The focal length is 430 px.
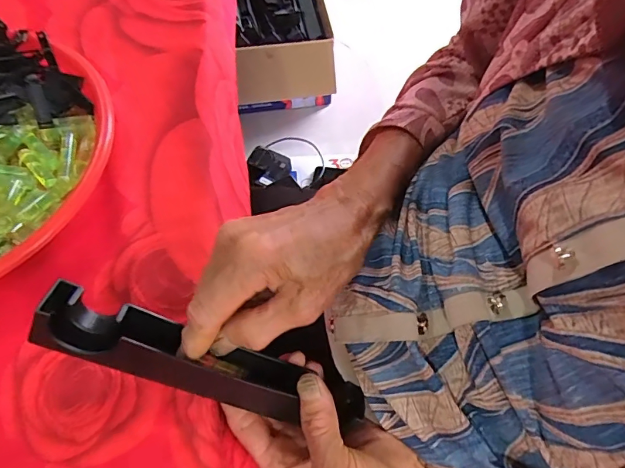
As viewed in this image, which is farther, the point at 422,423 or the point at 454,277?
the point at 422,423

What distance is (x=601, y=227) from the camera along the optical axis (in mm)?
160

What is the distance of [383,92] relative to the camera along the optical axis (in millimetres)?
1134

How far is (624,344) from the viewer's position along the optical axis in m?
0.166

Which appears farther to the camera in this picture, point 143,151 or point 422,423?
point 143,151

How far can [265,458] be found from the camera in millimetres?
268

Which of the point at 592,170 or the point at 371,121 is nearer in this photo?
the point at 592,170

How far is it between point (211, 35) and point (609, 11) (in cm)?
37.4

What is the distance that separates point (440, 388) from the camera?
0.230 meters

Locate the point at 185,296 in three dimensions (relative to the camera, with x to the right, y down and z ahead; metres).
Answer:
(-0.085, 0.042, 0.299)

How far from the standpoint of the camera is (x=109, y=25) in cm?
41.5

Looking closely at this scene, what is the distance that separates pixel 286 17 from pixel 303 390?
878 millimetres

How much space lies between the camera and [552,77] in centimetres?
20.0

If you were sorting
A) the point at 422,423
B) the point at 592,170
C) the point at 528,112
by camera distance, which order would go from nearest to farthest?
the point at 592,170
the point at 528,112
the point at 422,423

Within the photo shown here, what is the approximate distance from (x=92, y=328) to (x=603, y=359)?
0.829 ft

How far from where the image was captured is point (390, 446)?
10.78 inches

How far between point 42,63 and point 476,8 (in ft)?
1.127

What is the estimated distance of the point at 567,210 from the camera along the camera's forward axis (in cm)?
17.3

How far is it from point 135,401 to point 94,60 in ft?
0.968

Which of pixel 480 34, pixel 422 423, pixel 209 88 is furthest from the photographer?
pixel 209 88

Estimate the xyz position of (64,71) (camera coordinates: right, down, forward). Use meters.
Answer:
(-0.199, -0.131, 0.361)

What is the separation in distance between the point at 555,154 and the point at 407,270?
0.104 meters

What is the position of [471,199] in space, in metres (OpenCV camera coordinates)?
(0.096, -0.021, 0.253)
